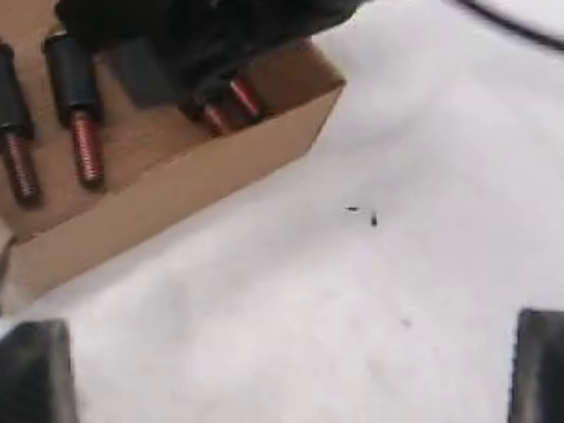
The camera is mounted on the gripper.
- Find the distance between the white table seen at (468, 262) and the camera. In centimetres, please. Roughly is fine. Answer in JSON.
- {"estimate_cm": 39}
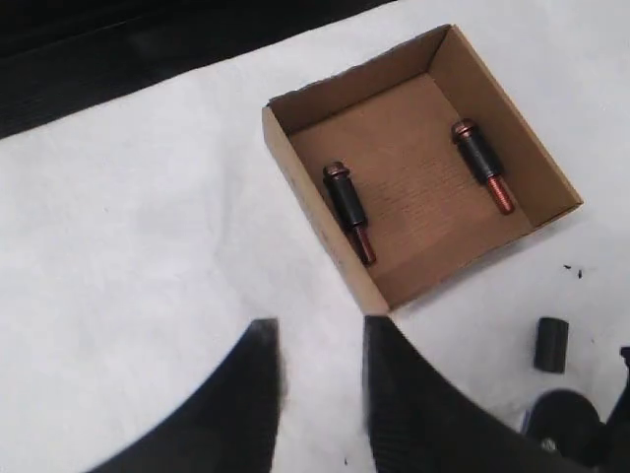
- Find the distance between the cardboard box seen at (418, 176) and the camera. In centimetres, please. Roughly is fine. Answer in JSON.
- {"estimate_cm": 36}
